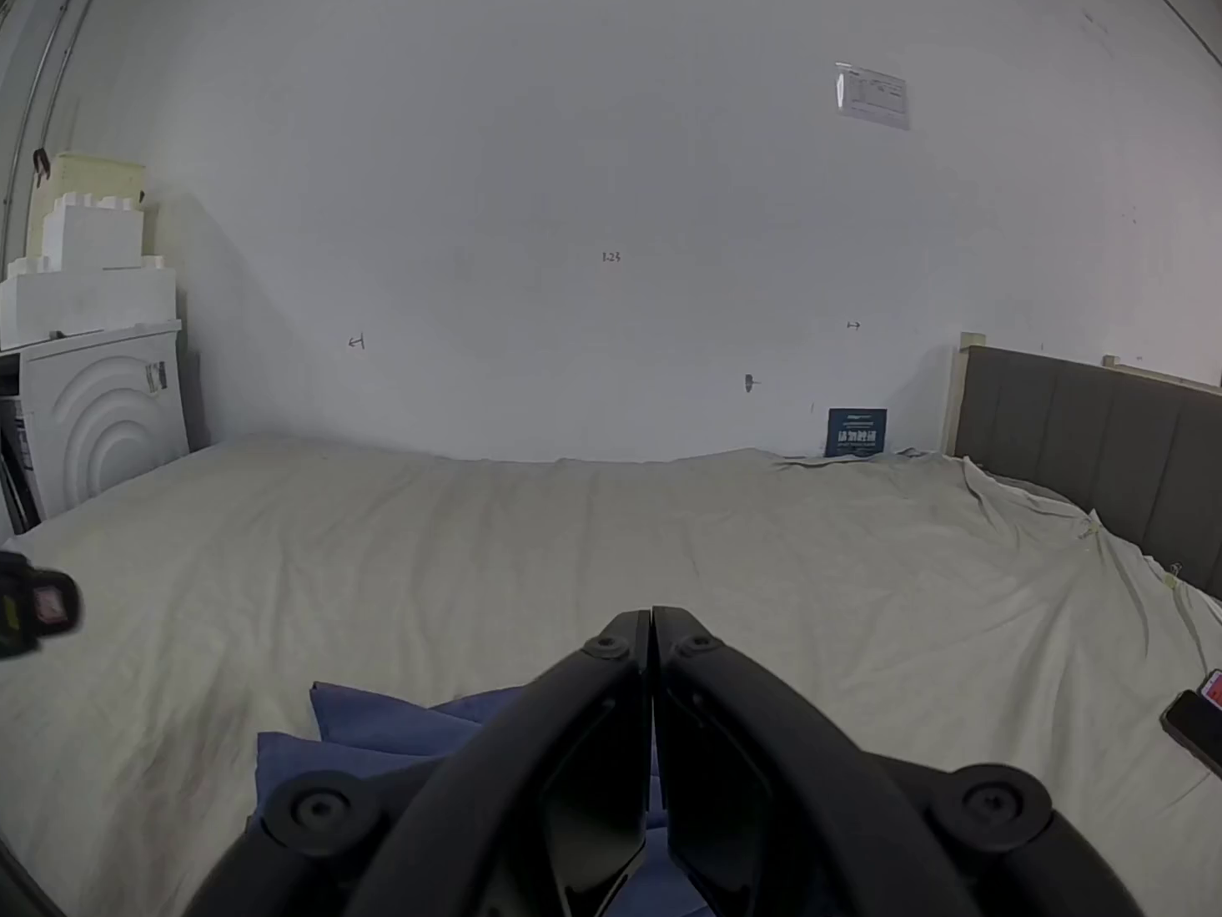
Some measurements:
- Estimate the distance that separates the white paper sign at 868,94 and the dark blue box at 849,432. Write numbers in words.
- Ninety-two centimetres.
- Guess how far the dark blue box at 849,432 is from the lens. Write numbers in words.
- One hundred eighteen centimetres.
